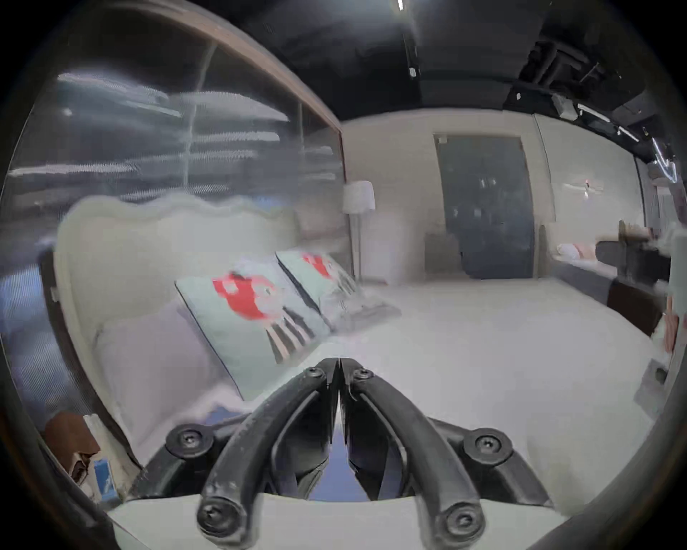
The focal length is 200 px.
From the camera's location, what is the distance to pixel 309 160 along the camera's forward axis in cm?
187.8

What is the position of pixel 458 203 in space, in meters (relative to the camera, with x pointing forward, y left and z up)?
(2.423, -1.591, 0.980)

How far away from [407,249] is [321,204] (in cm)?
139.2

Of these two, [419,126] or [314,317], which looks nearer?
[314,317]

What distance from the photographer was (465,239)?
2.492 m

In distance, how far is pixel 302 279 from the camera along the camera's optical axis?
951 millimetres

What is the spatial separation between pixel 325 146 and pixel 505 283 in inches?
96.55

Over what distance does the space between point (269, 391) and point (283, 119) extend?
1.999m

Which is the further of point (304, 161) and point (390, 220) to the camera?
point (390, 220)

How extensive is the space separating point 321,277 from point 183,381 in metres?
0.732

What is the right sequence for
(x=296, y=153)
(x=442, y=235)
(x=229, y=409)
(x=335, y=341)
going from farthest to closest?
(x=442, y=235), (x=296, y=153), (x=335, y=341), (x=229, y=409)

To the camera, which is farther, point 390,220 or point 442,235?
point 390,220

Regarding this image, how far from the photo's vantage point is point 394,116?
7.938 ft

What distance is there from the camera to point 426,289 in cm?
119.5

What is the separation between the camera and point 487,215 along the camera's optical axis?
2.310 metres

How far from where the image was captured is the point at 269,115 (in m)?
1.262

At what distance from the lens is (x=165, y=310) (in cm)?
43.2

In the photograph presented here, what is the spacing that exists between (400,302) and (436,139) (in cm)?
266.5

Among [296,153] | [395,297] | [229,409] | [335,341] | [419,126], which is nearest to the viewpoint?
[229,409]

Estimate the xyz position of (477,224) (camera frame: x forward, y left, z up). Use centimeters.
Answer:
(238.7, -186.5, 70.2)

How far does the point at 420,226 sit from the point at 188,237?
8.781 feet

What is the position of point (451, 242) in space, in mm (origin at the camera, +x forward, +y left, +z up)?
(1915, -1113, 334)

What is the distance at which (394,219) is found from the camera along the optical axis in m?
2.767
